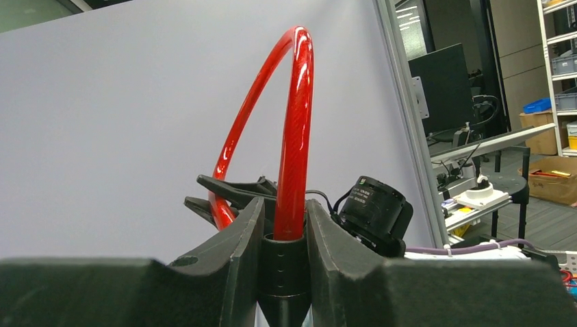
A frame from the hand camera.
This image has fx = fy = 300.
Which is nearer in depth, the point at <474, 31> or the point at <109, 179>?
Should be the point at <109, 179>.
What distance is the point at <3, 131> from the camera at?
I'd estimate 0.513m.
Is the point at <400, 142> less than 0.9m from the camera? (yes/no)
yes
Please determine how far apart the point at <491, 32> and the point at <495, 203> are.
It comes to 3.988m.
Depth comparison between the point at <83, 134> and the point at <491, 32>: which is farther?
The point at <491, 32>.
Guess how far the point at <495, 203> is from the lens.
1.244m or so.
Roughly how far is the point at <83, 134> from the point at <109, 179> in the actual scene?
Around 0.093m, point to point.
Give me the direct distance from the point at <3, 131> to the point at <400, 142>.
Estimated: 0.789m.
